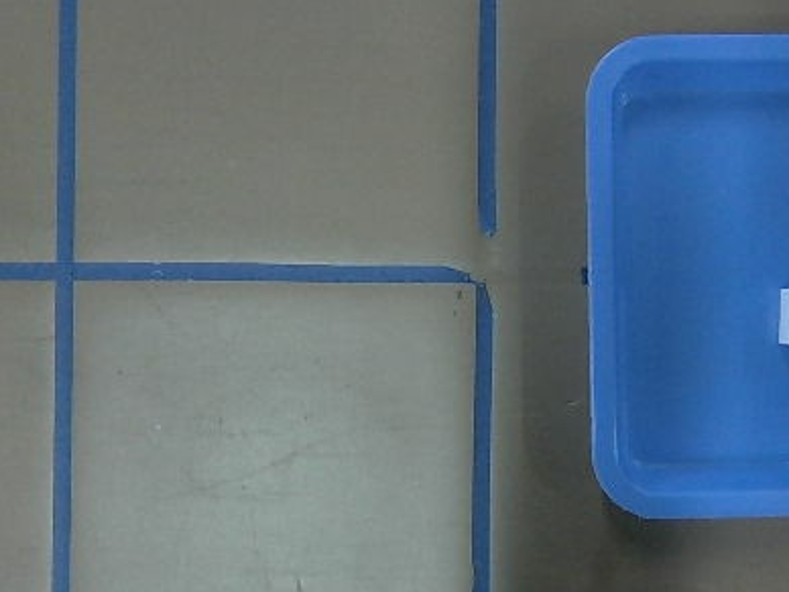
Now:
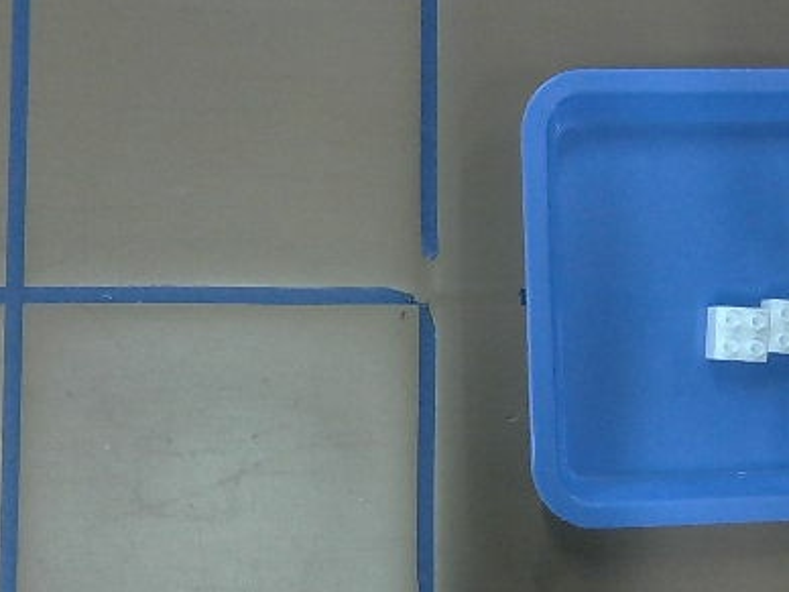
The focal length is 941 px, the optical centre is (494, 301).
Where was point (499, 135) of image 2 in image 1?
[561, 105]
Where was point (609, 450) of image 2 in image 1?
[672, 437]
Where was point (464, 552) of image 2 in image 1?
[521, 539]
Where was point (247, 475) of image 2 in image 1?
[299, 456]
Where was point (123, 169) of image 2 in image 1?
[172, 142]
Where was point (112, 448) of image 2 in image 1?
[164, 428]
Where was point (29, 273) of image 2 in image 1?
[79, 249]
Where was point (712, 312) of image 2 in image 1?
[787, 294]
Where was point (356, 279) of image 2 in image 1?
[412, 257]
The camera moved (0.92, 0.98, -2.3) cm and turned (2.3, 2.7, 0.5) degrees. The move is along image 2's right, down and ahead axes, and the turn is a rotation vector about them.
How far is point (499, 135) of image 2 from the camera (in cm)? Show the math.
Same point in image 1: (561, 105)
Lens distortion: small
With the camera's turn undone = (561, 105) rotated by (-2.3, -2.7, -0.5) degrees = (515, 144)
Shift in x = 515 − 499 = 16 px
Pixels from centre = 515 − 494 = 21 px
Depth = (focal length × move right − pixels from centre × move ahead) ÷ shift = (941 × 0.92 − 21 × (-2.3)) ÷ 16 = (865.72 − (-48.3)) ÷ 16 = 914.02 ÷ 16 = 57.1 cm
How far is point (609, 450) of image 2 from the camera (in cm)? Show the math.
Same point in image 1: (672, 437)
Lens distortion: small
With the camera's turn undone = (672, 437) rotated by (-2.3, -2.7, -0.5) degrees = (629, 473)
Shift in y = 473 − 450 = 23 px
Pixels from centre = 473 − 301 = 172 px
Depth = (focal length × move down − pixels from centre × move ahead) ÷ shift = (941 × 0.98 − 172 × (-2.3)) ÷ 23 = (922.18 − (-395.6)) ÷ 23 = 1317.78 ÷ 23 = 57.3 cm
